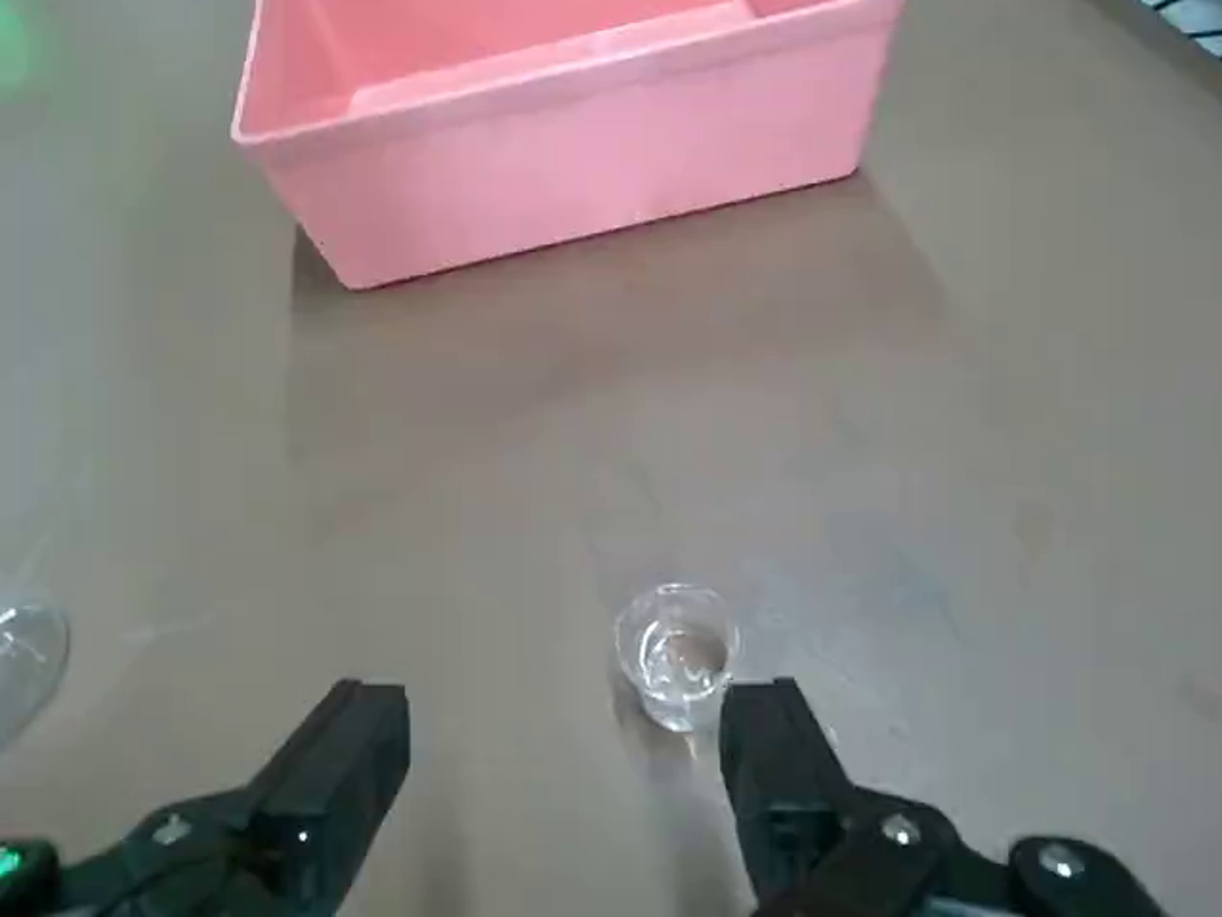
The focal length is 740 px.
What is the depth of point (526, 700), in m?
0.28
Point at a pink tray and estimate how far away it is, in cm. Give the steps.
Location: (434, 134)
Opposite edges: (239, 144), (862, 144)
Span in the image = 862 - 239 = 623 px
Real span: about 31.1 cm
Distance from the camera = focal length * real span / span in the image = 740 * 31.1 / 623 = 36.9 cm
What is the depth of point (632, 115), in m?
0.35
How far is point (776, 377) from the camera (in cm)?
34.7
